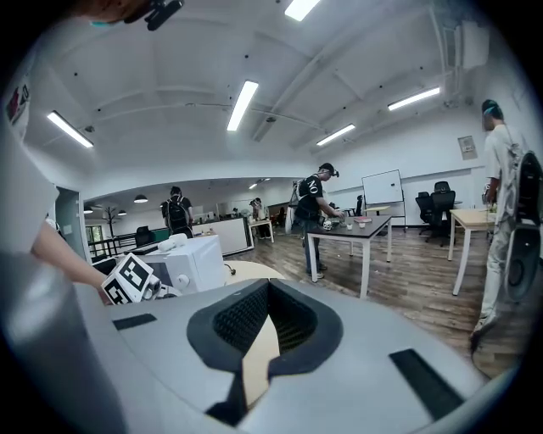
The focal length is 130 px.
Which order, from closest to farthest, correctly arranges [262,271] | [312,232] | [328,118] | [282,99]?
[262,271]
[312,232]
[282,99]
[328,118]

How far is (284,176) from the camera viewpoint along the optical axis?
4492 millimetres

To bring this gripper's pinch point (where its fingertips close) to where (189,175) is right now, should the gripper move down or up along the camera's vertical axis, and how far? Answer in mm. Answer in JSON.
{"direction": "up", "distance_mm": 1158}

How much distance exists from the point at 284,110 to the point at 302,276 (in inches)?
143.52

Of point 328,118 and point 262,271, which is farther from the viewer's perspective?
point 328,118

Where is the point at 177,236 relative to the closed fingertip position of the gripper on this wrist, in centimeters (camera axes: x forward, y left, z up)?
(34.8, 36.5, -3.1)

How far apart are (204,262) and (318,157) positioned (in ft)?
19.942

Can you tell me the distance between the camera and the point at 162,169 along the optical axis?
2679 millimetres

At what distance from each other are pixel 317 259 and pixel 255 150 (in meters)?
3.732

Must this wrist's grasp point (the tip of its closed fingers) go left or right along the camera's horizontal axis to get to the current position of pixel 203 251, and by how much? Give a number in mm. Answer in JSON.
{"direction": "left", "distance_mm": 245}

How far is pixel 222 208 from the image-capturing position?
16.919 ft

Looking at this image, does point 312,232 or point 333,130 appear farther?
point 333,130

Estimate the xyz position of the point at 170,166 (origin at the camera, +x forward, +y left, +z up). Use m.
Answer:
(2.785, 2.601, 1.316)

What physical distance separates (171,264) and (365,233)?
1.435 metres

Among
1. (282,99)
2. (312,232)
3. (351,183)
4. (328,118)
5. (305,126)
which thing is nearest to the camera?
(312,232)

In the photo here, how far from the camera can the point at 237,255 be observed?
11.321ft

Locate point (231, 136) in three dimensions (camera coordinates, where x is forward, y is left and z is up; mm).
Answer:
(3547, 1188, 2477)

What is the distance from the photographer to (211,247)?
0.539 m

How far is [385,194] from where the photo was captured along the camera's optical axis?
3.200m

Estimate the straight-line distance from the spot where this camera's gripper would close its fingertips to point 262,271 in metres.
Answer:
0.688

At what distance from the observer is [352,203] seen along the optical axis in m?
4.406

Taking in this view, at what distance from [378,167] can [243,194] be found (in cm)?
529.1

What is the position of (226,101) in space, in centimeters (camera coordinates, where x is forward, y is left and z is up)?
(233.0, 99.3, 270.0)

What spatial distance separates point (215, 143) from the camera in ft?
10.920

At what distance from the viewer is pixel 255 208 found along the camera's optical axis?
496.1 cm

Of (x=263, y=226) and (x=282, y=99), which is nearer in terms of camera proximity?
(x=282, y=99)

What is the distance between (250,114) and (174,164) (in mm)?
2440
